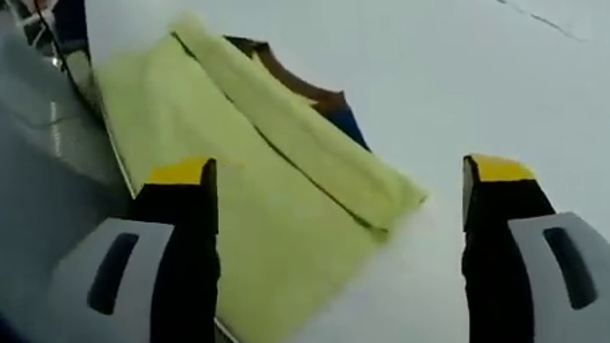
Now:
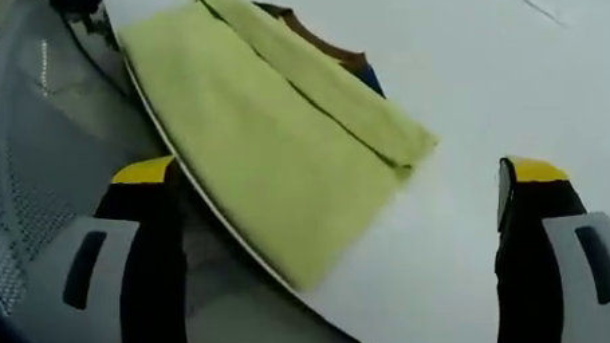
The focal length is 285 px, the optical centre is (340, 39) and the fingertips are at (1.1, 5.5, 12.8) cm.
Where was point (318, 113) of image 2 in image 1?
[285, 163]
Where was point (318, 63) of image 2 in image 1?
[288, 106]
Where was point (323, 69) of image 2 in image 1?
[293, 112]
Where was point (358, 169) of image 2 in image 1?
[327, 229]
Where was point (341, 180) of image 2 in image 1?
[307, 241]
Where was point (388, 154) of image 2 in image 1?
[362, 214]
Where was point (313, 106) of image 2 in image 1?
[279, 155]
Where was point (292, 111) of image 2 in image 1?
[257, 161]
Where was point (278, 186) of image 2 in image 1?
[235, 246]
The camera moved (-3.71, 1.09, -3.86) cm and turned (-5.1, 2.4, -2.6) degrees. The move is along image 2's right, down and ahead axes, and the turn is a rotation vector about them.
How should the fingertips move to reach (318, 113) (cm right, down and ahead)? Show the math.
In image 1: (285, 163)
Lens distortion: too large to triangulate
Depth ≈ 25.4 cm
Right of the camera ≈ -2.0 cm
Down from the camera ≈ 6.8 cm
Offset = (right, down, depth) - fingertips = (-2.0, 6.8, 25.4) - (1.1, 5.5, 12.8) = (-3.1, 1.3, 12.6) cm
Would closing now pinch that exact spot? no
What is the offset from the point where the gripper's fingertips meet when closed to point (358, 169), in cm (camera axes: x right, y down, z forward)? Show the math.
In image 1: (327, 229)
Lens distortion: too large to triangulate
Depth ≈ 21.5 cm
Right of the camera ≈ 1.5 cm
Down from the camera ≈ 10.7 cm
Offset = (right, down, depth) - fingertips = (1.5, 10.7, 21.5) - (1.1, 5.5, 12.8) = (0.4, 5.2, 8.7) cm
Would closing now pinch that exact spot? no
